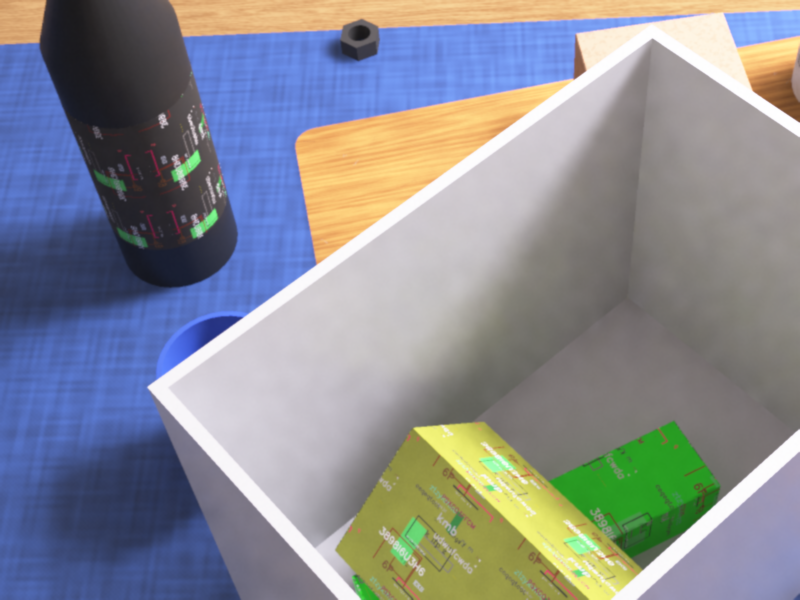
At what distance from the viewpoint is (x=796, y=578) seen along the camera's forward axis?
0.69m

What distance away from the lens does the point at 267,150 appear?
934 millimetres

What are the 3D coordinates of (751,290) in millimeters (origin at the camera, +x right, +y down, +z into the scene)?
(186, -5, 721)

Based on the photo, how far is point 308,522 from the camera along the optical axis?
2.394ft

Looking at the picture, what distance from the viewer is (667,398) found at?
0.79 meters

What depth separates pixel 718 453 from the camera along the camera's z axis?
2.522 ft

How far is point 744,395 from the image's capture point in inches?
31.06

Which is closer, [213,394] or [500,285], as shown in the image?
[213,394]

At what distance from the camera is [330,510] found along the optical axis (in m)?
0.74

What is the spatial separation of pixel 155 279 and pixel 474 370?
0.23 m

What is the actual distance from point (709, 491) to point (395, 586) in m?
0.17

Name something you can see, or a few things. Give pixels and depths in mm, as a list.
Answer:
- nut (357, 33): 984 mm

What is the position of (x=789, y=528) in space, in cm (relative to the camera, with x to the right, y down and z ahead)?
(17.2, 10.1, 60.1)

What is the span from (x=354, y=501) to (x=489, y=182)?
0.21 meters

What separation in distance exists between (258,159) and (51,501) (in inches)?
10.84

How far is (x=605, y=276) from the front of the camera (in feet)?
2.60

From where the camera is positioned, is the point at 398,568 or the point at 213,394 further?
the point at 398,568

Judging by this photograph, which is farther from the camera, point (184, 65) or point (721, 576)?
point (184, 65)
